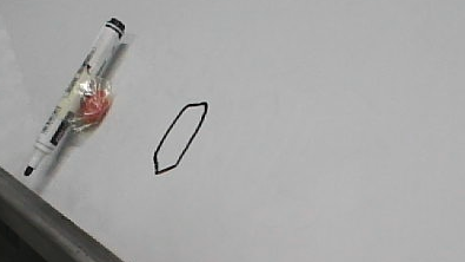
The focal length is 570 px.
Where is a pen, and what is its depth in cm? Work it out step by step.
Pixel: (101, 53)
Opposite edges: (30, 174), (120, 21)
Size in the image = sqrt((120 - 30)**2 + (174 - 21)**2) = 178 px
Actual size ~ 13.5 cm
Depth = focal length * actual size / size in the image = 570 * 13.5 / 178 = 43.2 cm
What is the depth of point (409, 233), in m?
0.278
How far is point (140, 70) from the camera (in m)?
0.442
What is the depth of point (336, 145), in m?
0.320
